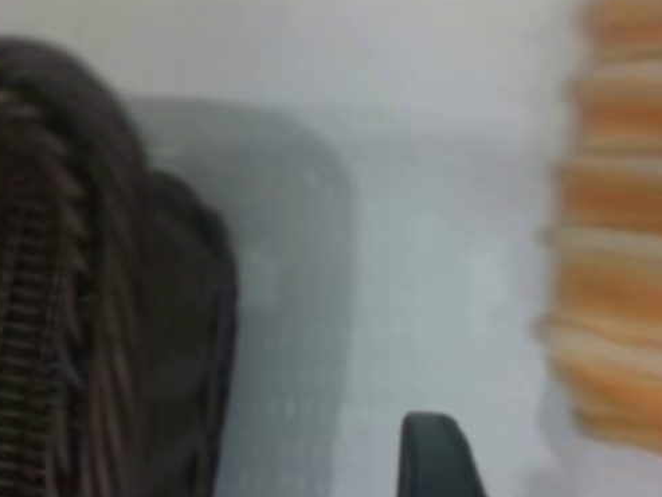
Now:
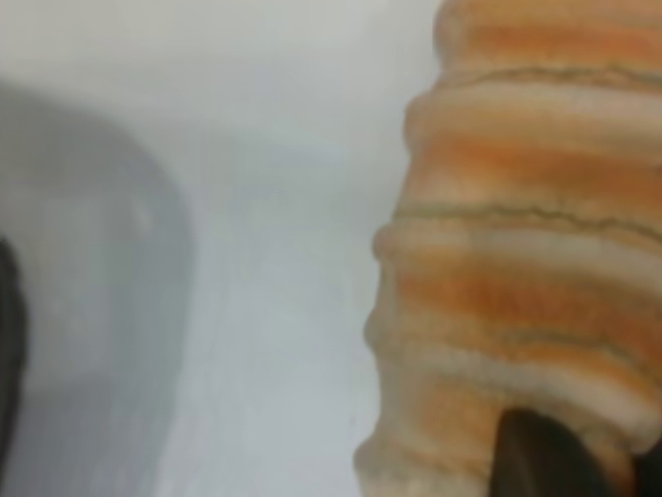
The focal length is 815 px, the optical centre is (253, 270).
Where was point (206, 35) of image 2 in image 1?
[348, 12]
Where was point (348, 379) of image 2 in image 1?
[501, 283]
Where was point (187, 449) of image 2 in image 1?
[368, 359]
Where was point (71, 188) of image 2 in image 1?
[251, 157]
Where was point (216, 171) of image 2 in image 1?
[368, 123]
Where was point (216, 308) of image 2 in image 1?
[380, 238]
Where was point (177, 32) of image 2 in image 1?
[324, 15]
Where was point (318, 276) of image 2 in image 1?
[465, 198]
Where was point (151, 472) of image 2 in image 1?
[340, 381]
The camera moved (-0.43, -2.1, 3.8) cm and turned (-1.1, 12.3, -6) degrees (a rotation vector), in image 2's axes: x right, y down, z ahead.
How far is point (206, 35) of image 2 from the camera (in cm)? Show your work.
Match in image 1: (348, 12)
Lens distortion: small
With the camera's turn undone = (348, 12) rotated by (1.1, -12.3, 6) degrees = (200, -2)
Disparity in y = -2 - 35 = -37 px
Pixels from centre = -2 - 270 = -272 px
Depth = (focal length * move down - pixels from centre * move ahead) / disparity = (815 * (-2.1) - (-272) * 3.8) / (-37) = (-1711.5 - (-1033.6)) / (-37) = -677.9 / (-37) = 18.3 cm
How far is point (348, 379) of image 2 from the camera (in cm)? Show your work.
Match in image 1: (501, 283)
Lens distortion: small
With the camera's turn undone = (501, 283) rotated by (1.1, -12.3, 6) degrees = (317, 283)
Disparity in y = 283 - 379 = -96 px
Pixels from centre = 283 - 270 = 13 px
Depth = (focal length * move down - pixels from centre * move ahead) / disparity = (815 * (-2.1) - 13 * 3.8) / (-96) = (-1711.5 - 49.4) / (-96) = -1760.9 / (-96) = 18.3 cm
